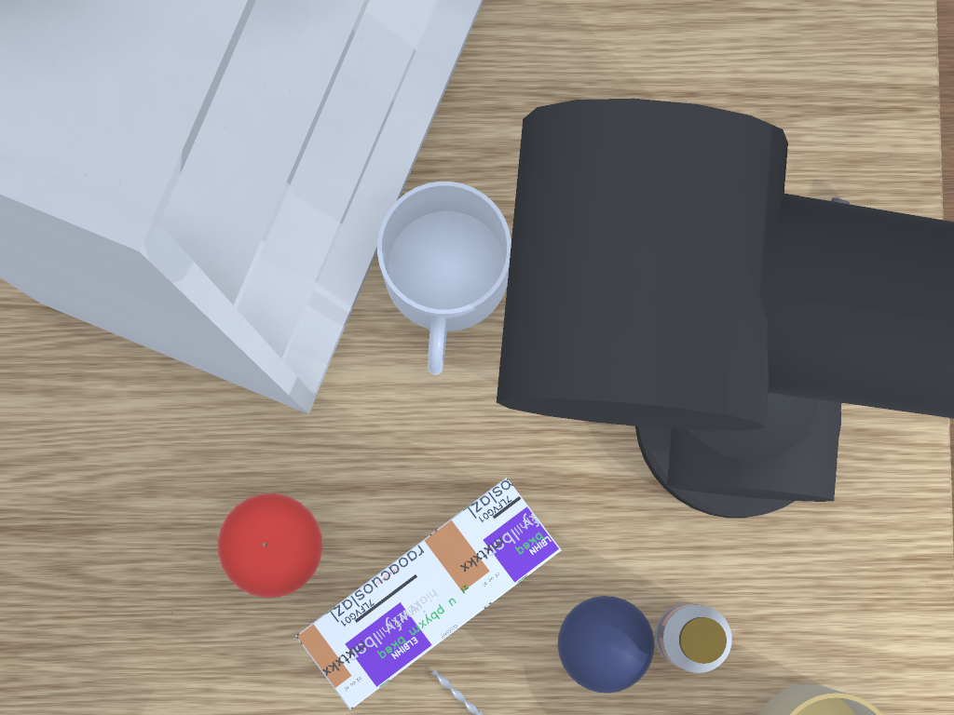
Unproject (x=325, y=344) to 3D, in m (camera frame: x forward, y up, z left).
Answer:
(1.471, 0.009, 0.108)

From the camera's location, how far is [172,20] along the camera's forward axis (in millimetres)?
747

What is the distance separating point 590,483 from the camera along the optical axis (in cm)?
147.4

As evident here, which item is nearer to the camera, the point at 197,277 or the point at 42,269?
the point at 197,277

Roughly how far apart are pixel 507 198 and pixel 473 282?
0.07 metres

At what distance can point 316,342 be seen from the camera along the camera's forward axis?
147.1cm

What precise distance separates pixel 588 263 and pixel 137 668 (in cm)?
76.6

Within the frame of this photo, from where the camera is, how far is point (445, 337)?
4.789 feet

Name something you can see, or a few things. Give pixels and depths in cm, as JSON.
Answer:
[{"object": "mug", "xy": [444, 260], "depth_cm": 148.7}, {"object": "box", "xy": [428, 593], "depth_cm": 126.1}]

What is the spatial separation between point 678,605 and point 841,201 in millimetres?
311

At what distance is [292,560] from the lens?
140.7 centimetres

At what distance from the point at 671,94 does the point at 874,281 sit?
0.70 metres

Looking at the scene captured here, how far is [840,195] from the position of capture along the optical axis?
4.908ft

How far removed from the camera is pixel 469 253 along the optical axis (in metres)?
1.49

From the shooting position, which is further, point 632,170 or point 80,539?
point 80,539

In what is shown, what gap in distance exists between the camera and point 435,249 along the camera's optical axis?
1488mm

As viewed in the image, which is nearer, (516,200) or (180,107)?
(180,107)

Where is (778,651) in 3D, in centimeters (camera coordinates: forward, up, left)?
(146.2, -20.7, -21.3)
